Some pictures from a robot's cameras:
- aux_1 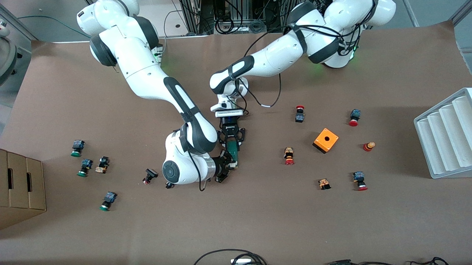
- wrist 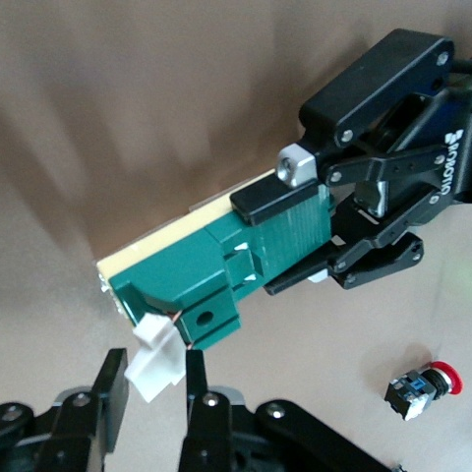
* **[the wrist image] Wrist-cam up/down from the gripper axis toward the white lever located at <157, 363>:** up
